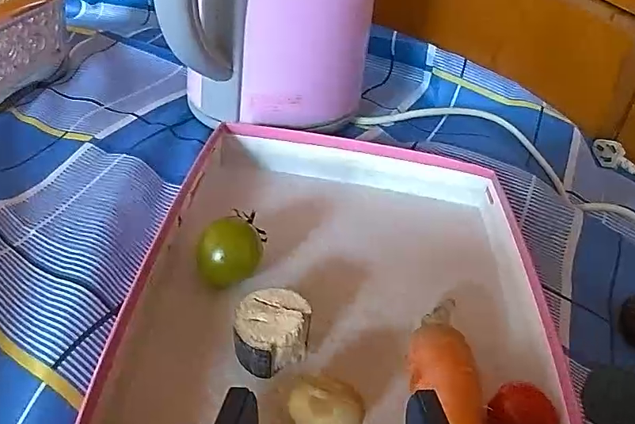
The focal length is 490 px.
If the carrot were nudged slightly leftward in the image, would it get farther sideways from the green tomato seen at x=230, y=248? No
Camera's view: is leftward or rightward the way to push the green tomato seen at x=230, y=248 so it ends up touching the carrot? Rightward
